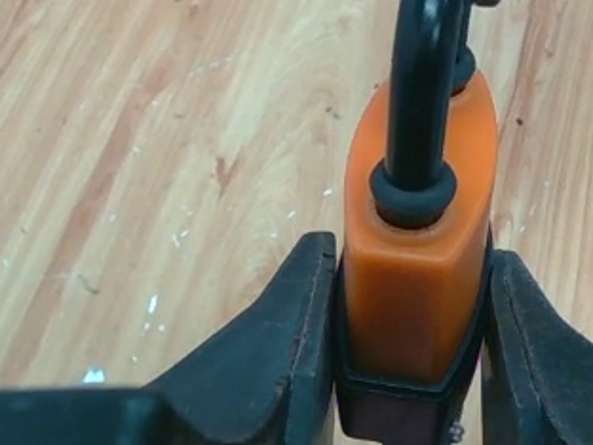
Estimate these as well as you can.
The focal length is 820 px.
> How far does the camera sit from the spot at [331, 19]? (in m) Leave out the unit.
0.464
> i need the depth for the spot at [535, 326]
(in m) Leave out the unit.
0.101
> Please give distance of the spot at [400, 92] from the spot at [535, 326]. (in m) Leave out the unit.
0.036
